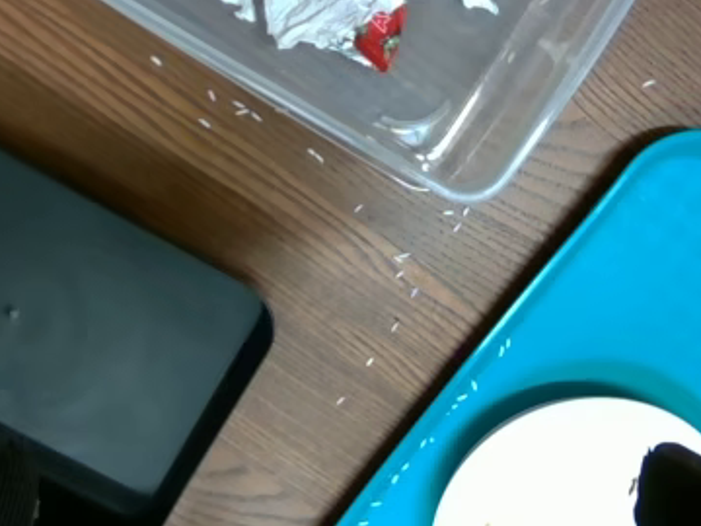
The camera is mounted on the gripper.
- sensor-to-spot at pixel (666, 117) distance: 14.0 in
- the spot at pixel (590, 86) depth from viewpoint: 13.8 in
- depth reading for the spot at pixel (645, 69): 13.8 in
- the spot at pixel (302, 267) camera depth: 14.3 in
- the spot at pixel (178, 308) z-depth: 14.3 in
